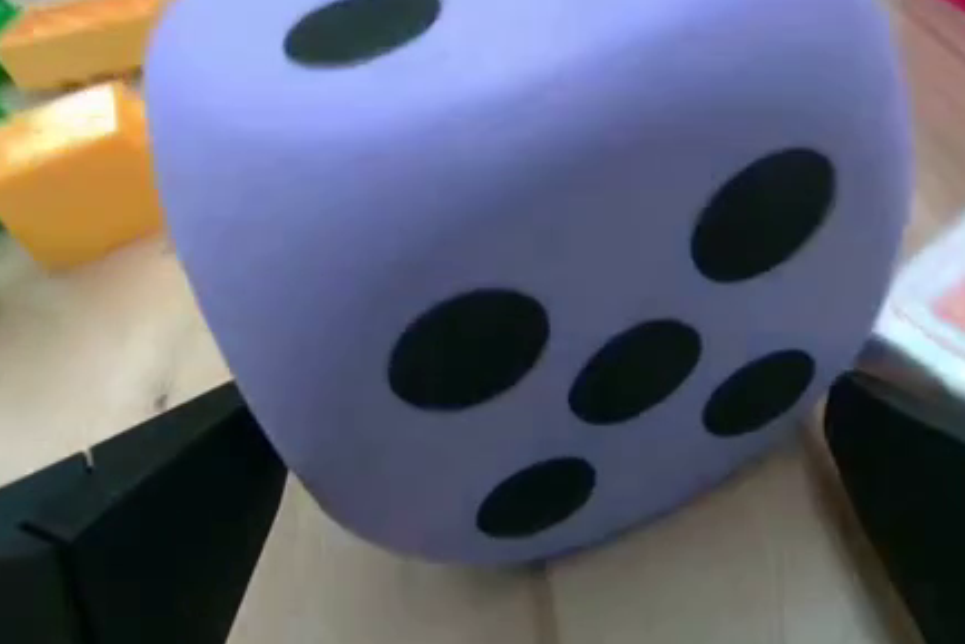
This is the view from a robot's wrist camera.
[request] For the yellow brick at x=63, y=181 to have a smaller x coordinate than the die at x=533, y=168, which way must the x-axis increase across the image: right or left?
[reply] right
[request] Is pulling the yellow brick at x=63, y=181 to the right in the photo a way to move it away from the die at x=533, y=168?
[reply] no
